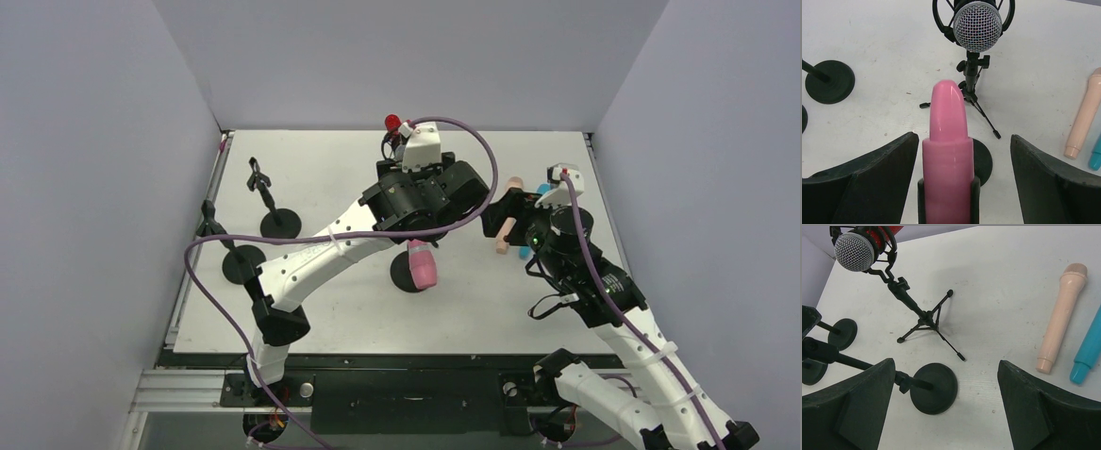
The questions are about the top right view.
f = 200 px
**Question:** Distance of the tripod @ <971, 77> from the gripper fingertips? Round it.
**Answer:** 0.20 meters

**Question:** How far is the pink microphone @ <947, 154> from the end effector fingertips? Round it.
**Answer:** 0.04 meters

